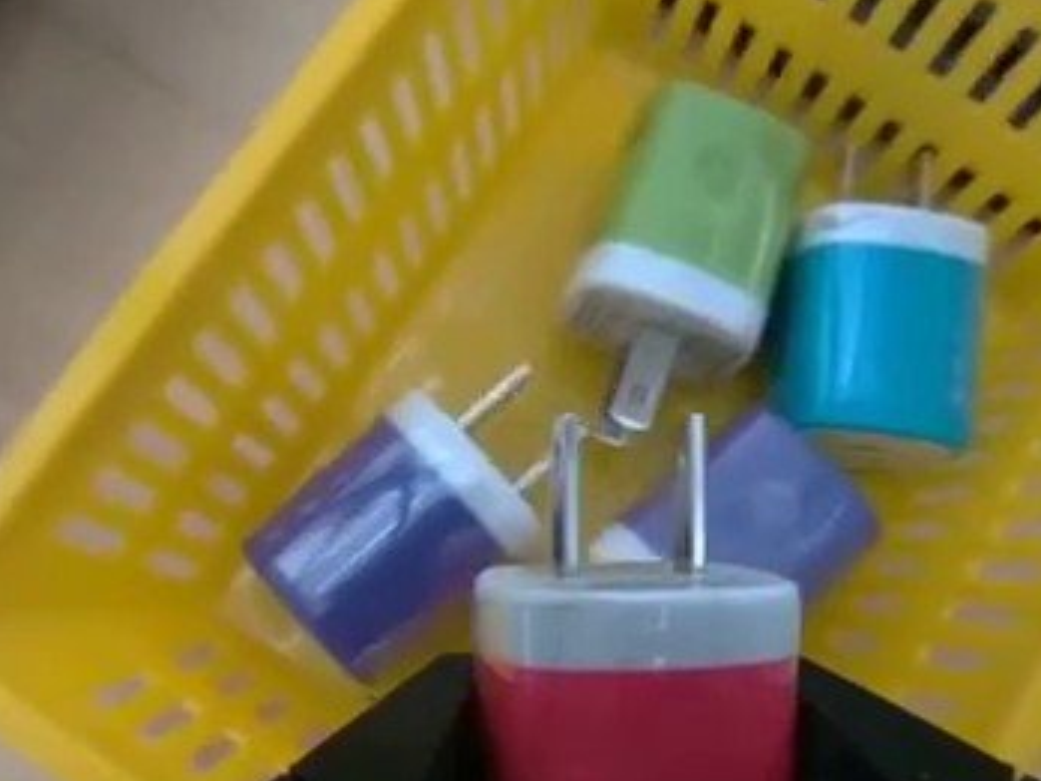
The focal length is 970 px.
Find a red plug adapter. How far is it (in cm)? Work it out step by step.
Location: (632, 653)
Edge pixels: (483, 694), (794, 694)
Size in pixels = 794 − 483 = 311 px
True size ≈ 2.9 cm
Depth = focal length × true size ÷ size in pixels = 970 × 2.9 ÷ 311 = 9.0 cm
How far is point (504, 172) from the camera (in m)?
0.170
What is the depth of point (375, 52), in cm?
12.0
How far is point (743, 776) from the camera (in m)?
0.087
